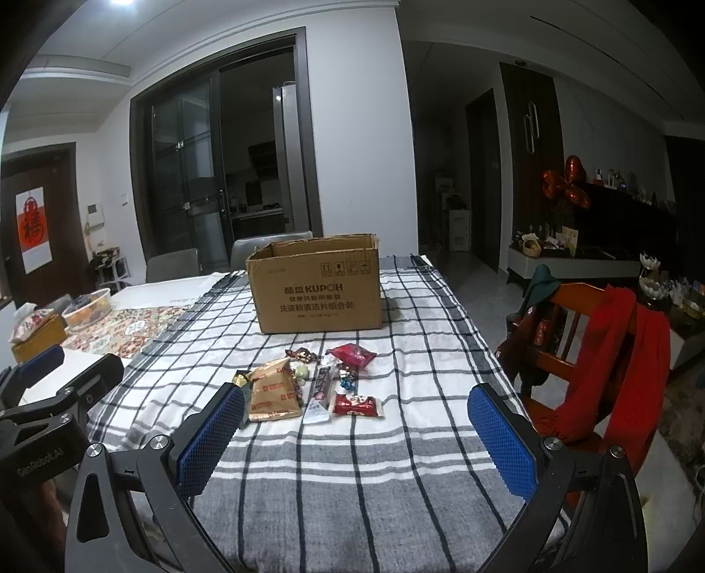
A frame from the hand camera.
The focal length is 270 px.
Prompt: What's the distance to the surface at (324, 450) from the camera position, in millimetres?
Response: Roughly 266 millimetres from the viewpoint.

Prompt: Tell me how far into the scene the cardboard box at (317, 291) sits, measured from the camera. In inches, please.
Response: Estimated at 18.4 inches.

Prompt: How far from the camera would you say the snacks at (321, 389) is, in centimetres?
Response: It's about 33.9 centimetres away.

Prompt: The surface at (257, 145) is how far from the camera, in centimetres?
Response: Maybe 321.6 centimetres.

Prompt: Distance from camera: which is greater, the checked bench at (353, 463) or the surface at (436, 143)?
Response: That would be the surface at (436, 143).

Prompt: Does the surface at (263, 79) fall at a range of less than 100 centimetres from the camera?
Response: no

